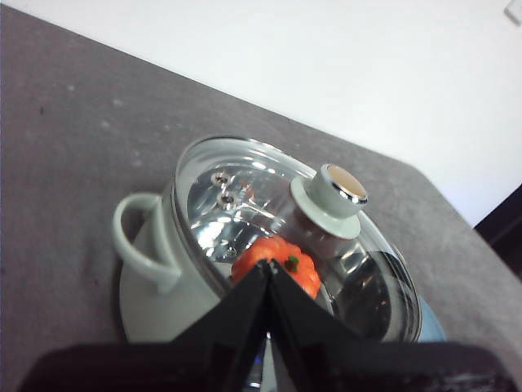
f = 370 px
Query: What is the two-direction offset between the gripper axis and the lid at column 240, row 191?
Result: left: 2.8 centimeters, then down: 5.6 centimeters
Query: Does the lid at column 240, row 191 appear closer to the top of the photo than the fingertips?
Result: yes
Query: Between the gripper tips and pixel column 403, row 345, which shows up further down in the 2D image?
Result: pixel column 403, row 345
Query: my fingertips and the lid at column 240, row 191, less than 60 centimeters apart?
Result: yes
